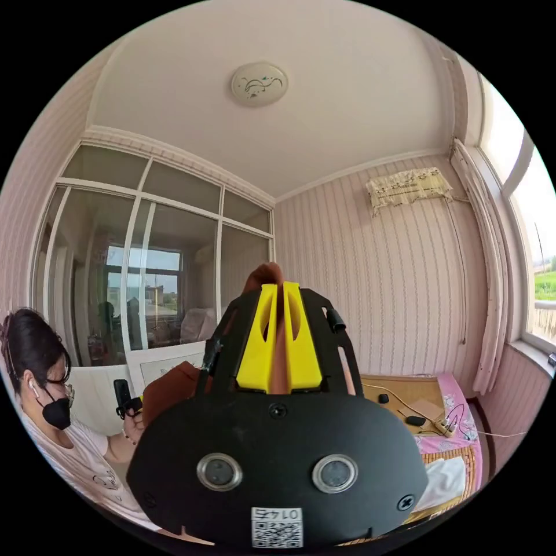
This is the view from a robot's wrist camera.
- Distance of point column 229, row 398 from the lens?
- About 0.047 m.
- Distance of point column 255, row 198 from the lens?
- About 2.196 m.
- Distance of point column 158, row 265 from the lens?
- About 1.253 m.
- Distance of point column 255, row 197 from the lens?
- About 2.192 m.
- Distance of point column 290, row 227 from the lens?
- About 2.309 m.
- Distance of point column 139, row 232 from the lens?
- About 1.101 m.
